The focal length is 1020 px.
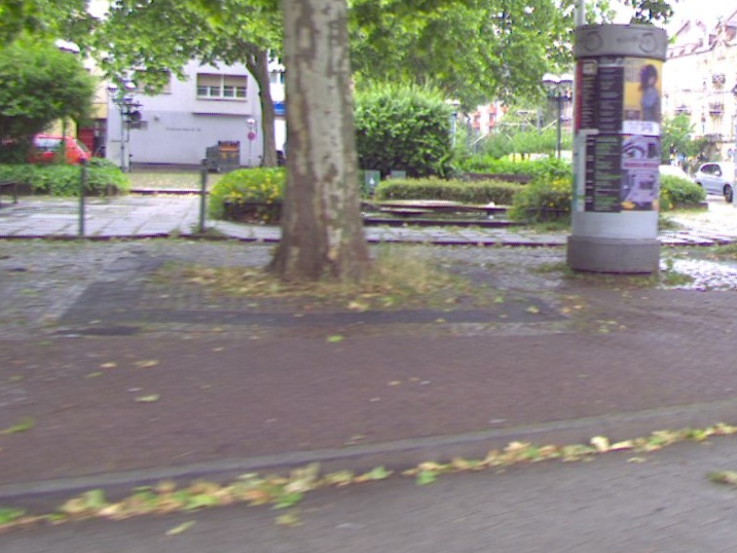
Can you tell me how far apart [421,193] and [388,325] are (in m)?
15.7

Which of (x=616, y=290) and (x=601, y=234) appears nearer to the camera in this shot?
(x=616, y=290)

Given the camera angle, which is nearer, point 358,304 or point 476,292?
point 358,304

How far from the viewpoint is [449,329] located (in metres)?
7.99

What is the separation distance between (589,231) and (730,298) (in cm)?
211

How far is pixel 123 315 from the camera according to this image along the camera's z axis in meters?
8.38

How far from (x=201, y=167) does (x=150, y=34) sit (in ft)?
126

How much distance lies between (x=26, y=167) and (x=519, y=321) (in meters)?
19.8

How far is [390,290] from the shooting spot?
30.6 ft

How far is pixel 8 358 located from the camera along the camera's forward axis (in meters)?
6.82

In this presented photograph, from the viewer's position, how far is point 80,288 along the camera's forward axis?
972cm

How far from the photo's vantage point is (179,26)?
164 feet

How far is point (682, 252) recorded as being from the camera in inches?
558

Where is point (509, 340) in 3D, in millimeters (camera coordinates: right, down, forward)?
(1059, 462, 7591)

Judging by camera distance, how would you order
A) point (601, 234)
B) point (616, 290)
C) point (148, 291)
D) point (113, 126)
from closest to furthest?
point (148, 291)
point (616, 290)
point (601, 234)
point (113, 126)

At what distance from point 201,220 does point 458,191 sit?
10.4m

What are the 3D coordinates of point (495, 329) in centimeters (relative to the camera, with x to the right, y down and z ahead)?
(102, 40, 801)

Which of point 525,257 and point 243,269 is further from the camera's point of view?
point 525,257

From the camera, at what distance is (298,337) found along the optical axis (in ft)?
25.1

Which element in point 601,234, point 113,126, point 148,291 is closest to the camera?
point 148,291

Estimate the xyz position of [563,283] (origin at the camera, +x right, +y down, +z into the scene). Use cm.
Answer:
(212, 7, 1089)

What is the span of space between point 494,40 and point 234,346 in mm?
44126

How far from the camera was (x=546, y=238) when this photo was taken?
601 inches
